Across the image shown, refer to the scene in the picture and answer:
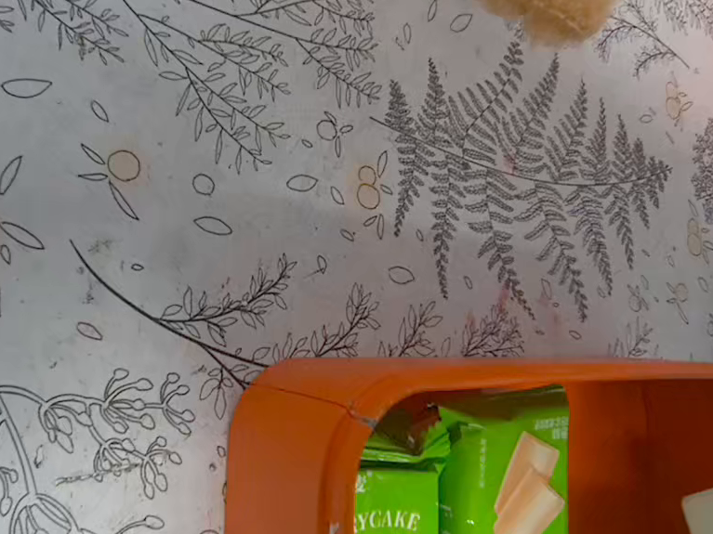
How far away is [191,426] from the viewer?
0.17 meters

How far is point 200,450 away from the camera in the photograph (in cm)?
17.0

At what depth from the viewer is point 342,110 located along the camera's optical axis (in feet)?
0.66

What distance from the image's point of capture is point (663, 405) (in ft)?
0.88

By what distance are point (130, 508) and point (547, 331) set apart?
16.3cm

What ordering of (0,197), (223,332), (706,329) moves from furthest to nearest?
(706,329) > (223,332) > (0,197)

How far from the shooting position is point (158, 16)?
16.9 cm

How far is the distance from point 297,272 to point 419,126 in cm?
6.8

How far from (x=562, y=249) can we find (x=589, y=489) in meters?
0.09

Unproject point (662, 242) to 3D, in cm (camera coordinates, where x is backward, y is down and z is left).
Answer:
(-29.4, -1.0, -13.3)

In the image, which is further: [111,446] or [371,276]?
[371,276]

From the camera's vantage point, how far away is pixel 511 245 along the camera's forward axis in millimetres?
241

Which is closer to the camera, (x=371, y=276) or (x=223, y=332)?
(x=223, y=332)

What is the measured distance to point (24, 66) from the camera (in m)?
0.15

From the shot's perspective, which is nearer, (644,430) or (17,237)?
(17,237)

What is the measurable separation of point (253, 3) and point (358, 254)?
80 mm

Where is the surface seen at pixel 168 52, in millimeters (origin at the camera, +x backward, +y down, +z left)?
(-171, -57, 53)

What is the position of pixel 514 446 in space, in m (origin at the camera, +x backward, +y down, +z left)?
(-0.186, 0.048, -0.044)

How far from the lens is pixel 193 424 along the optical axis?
6.67 inches

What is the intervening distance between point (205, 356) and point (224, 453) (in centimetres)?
2.6

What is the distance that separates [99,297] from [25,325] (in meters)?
0.02

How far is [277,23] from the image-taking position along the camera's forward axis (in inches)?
7.50

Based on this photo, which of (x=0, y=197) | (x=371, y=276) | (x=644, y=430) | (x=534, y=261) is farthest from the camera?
(x=644, y=430)
